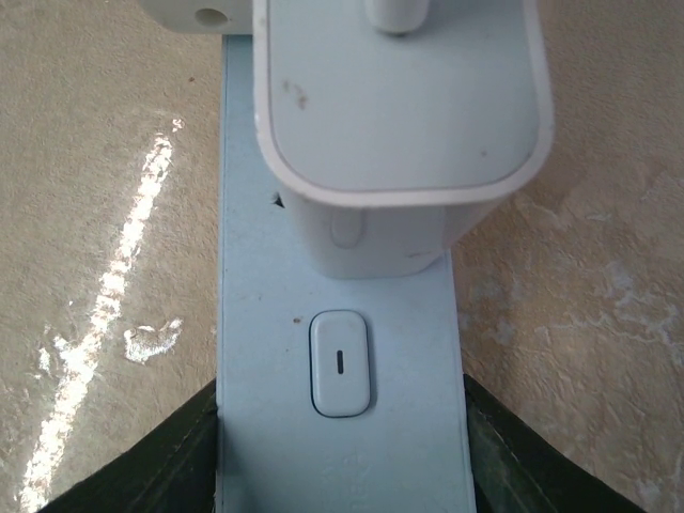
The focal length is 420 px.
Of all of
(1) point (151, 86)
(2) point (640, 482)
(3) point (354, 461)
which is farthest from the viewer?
(1) point (151, 86)

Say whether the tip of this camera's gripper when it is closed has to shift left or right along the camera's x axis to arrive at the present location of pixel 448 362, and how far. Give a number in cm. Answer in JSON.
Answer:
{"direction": "right", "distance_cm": 1.8}

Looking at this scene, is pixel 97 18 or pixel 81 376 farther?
pixel 97 18

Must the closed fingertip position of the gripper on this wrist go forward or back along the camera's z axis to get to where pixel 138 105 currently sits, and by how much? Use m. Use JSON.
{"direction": "forward", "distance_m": 0.021}

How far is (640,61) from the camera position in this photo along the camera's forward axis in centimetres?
11.7

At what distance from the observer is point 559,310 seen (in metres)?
0.10

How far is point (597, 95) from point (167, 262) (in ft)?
0.41

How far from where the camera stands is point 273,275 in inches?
3.02

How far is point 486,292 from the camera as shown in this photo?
0.339 feet

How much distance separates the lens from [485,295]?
0.339 ft

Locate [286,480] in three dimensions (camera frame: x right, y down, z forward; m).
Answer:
(-0.009, 0.038, 0.070)

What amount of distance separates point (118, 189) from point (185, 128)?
2.4 centimetres

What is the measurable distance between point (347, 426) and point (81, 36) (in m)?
0.13

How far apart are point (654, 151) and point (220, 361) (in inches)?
4.75

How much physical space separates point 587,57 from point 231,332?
0.397 feet

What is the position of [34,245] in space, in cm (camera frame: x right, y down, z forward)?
(-8.0, -0.2, 10.8)

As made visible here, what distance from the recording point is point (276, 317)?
75 mm

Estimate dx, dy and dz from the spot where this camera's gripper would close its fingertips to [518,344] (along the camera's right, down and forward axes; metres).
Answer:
(0.042, -0.011, 0.005)

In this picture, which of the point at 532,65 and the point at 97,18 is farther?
the point at 97,18

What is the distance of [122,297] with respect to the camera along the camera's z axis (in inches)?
4.13

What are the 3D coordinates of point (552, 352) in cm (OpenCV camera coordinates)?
(5.0, 2.4, 10.0)

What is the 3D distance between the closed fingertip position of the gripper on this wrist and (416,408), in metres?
0.03

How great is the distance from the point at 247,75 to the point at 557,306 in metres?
0.09

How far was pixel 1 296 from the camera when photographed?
105 millimetres

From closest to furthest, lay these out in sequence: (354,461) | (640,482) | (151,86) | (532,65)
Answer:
(532,65) < (354,461) < (640,482) < (151,86)

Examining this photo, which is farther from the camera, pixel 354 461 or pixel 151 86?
pixel 151 86

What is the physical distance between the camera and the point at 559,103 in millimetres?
114
